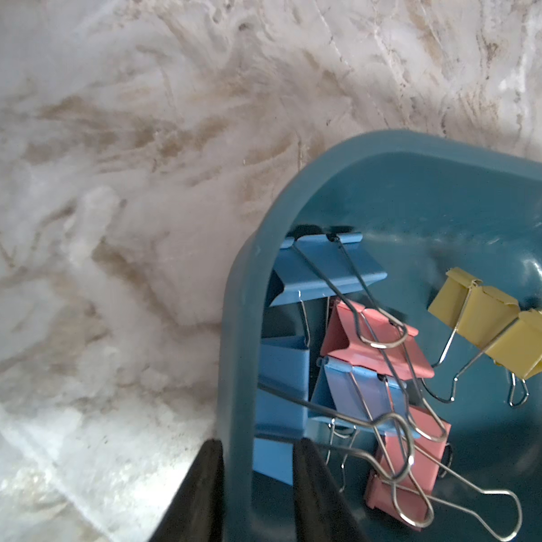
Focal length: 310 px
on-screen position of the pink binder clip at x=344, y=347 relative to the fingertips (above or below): above
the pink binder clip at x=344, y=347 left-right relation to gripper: right
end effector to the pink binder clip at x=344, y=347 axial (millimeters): 42
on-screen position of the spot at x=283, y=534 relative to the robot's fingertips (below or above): below
